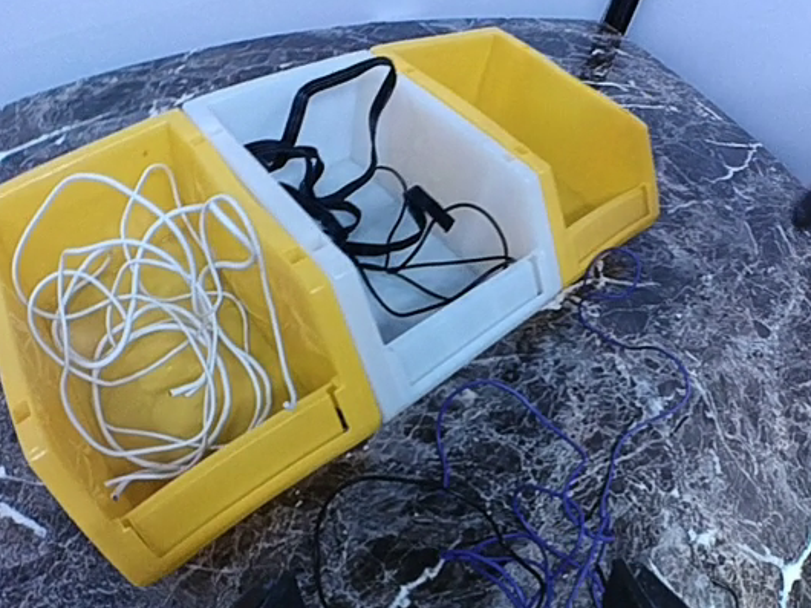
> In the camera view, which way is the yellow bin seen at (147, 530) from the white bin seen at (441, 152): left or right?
left
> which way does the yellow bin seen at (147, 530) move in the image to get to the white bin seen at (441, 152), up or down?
up
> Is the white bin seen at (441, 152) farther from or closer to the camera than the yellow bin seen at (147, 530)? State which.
farther
